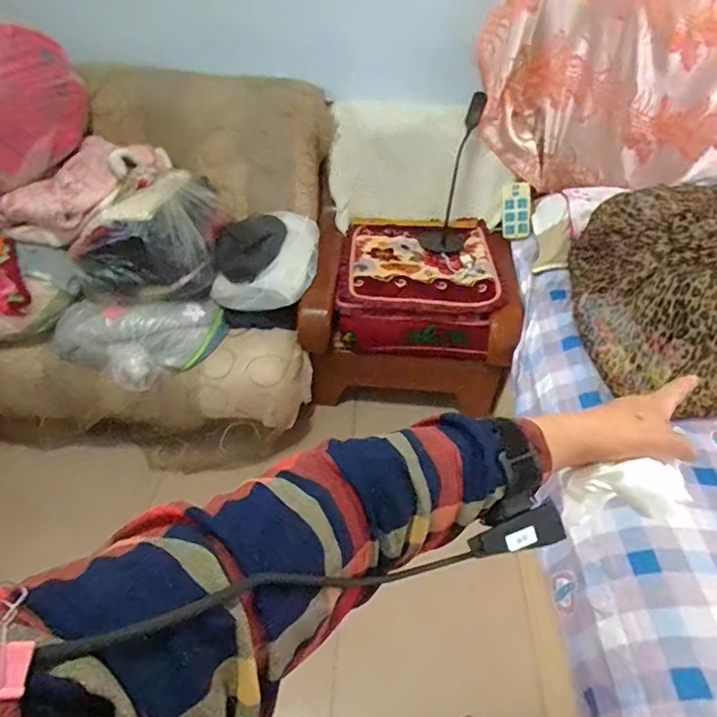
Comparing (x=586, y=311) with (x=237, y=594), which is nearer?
(x=237, y=594)

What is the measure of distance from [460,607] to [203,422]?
2.890ft

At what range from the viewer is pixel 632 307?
1.162 m

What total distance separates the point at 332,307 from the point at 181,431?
0.597 m

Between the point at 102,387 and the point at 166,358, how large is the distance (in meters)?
0.230

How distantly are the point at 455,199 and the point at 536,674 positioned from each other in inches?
55.41

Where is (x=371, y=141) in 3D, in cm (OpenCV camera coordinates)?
(4.7, -76.7, 180.0)

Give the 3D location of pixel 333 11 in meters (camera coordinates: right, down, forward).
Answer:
(-0.075, -1.050, 1.537)

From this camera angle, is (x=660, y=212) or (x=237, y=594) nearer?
(x=237, y=594)

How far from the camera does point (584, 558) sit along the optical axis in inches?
40.99

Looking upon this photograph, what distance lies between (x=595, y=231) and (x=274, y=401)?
1.033 meters

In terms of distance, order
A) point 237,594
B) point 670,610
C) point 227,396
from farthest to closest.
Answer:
point 227,396 > point 670,610 > point 237,594

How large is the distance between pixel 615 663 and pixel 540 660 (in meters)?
0.369

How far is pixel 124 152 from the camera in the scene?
4.655 feet

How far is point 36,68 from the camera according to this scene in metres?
1.273

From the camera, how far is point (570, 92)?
1.545 meters

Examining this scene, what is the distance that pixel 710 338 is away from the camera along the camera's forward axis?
1.074 meters

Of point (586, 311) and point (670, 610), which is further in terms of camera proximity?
point (586, 311)

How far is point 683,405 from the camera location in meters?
1.151

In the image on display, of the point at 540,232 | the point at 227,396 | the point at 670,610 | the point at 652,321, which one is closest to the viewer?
the point at 670,610

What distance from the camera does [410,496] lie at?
33.0cm

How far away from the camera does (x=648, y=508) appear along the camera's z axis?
1.374 feet

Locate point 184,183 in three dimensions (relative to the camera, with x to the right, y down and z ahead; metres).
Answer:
(-0.492, -0.495, 1.436)
